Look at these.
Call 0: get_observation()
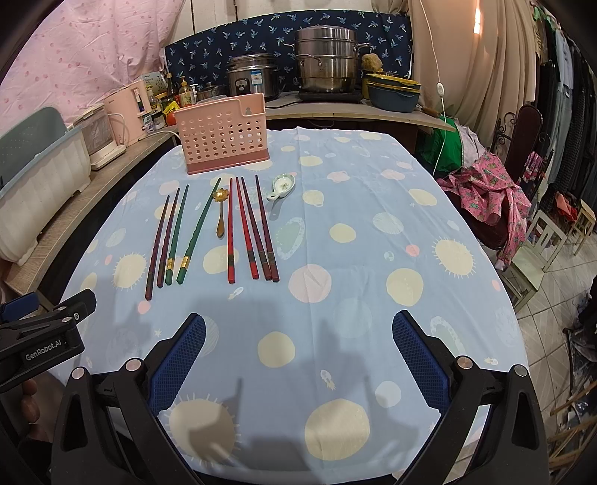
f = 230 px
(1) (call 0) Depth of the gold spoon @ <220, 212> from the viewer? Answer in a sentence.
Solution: The gold spoon @ <220, 212> appears at a camera distance of 341 mm.
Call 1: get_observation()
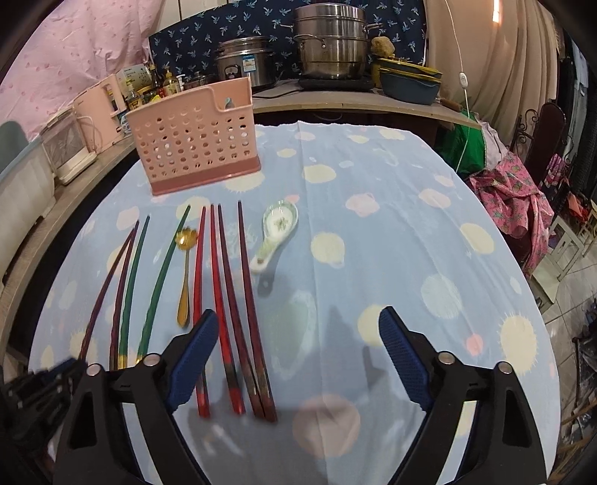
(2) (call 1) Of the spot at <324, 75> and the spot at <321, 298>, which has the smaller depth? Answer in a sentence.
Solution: In the depth comparison of the spot at <324, 75> and the spot at <321, 298>, the closer one is the spot at <321, 298>.
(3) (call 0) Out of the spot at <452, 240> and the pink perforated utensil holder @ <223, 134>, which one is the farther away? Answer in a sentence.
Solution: Of the spot at <452, 240> and the pink perforated utensil holder @ <223, 134>, the more distant from the viewpoint is the pink perforated utensil holder @ <223, 134>.
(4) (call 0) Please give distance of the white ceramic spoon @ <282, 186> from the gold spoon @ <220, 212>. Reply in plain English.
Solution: Straight-line distance, the white ceramic spoon @ <282, 186> to the gold spoon @ <220, 212>: 113 mm.
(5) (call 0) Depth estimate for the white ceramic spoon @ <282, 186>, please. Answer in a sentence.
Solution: From the lens, the white ceramic spoon @ <282, 186> is about 382 mm away.
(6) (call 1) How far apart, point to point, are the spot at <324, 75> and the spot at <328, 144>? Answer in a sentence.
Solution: The distance of the spot at <324, 75> from the spot at <328, 144> is about 514 mm.
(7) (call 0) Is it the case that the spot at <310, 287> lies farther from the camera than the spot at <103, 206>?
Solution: no
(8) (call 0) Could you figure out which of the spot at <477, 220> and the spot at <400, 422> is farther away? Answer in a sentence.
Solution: Of the pair the spot at <477, 220> and the spot at <400, 422>, the one farther out is the spot at <477, 220>.
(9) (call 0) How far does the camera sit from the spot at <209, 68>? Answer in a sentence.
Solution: The spot at <209, 68> lies at roughly 989 mm from the camera.
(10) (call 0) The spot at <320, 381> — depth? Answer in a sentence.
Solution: Measured from the camera, the spot at <320, 381> is 173 mm away.
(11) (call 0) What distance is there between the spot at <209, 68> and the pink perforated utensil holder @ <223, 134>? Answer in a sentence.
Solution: Taking depth into account, the spot at <209, 68> and the pink perforated utensil holder @ <223, 134> are 1109 mm apart.
